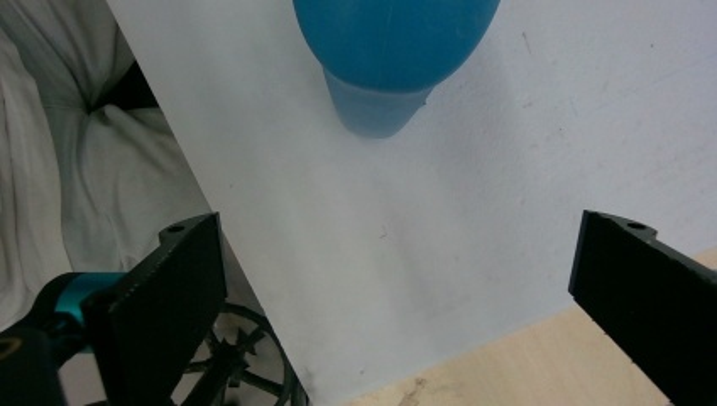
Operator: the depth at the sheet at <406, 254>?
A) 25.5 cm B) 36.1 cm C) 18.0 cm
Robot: A
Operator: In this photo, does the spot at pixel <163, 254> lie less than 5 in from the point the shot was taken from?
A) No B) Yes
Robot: B
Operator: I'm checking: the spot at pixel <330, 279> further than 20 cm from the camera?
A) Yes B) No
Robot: A
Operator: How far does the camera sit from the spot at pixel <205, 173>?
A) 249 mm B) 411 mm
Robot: A
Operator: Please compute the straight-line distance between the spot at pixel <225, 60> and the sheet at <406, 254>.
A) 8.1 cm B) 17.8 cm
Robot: B
